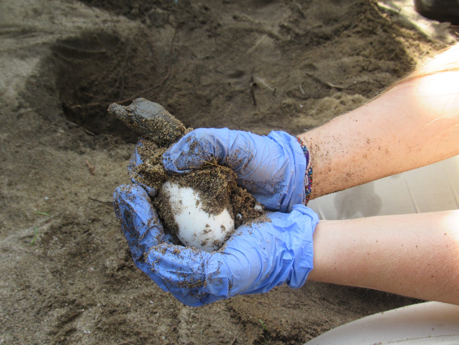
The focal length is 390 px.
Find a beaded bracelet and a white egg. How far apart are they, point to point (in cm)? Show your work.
Beaded bracelet: at (308, 170), depth: about 35.9 cm
White egg: at (197, 219), depth: about 31.4 cm
Offset across the image: about 10.6 cm
Depth offset = 35.9 - 31.4 = 4.5 cm
Total distance = sqrt(offset across the image^2 + depth offset^2) = sqrt(10.6^2 + 4.5^2) = 11.5 cm
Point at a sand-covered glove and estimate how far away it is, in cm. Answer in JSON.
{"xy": [226, 265], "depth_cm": 29.2}
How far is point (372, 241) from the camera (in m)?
0.291
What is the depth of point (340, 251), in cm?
29.8
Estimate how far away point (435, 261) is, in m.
0.277
